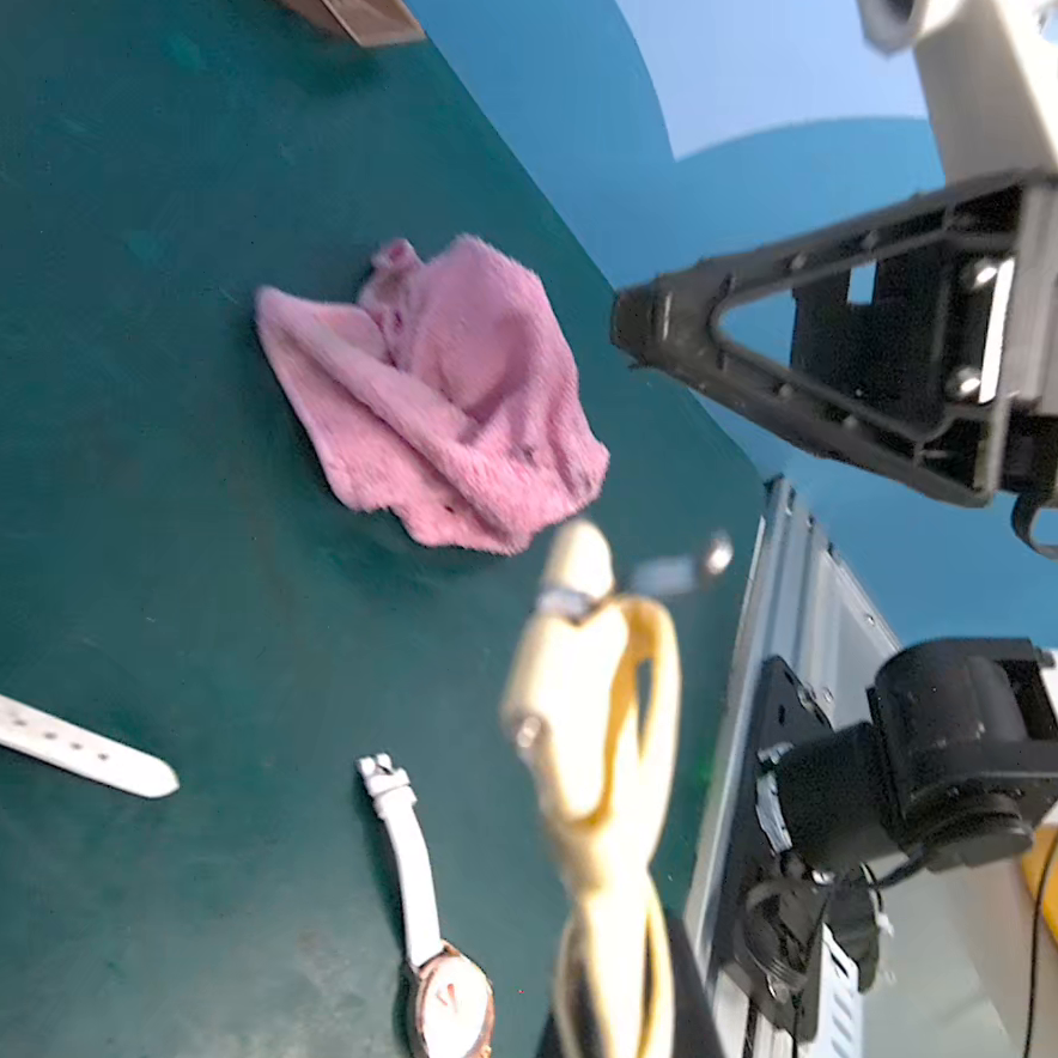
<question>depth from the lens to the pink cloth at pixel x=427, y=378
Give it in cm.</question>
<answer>33.0 cm</answer>
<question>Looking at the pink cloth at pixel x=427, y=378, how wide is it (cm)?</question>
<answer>10.4 cm</answer>
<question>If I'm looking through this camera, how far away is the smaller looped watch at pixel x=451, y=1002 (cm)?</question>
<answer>24.3 cm</answer>
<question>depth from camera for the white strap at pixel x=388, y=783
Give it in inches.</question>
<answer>10.3 in</answer>
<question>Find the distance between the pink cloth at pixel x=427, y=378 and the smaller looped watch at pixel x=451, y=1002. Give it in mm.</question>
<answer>207 mm</answer>
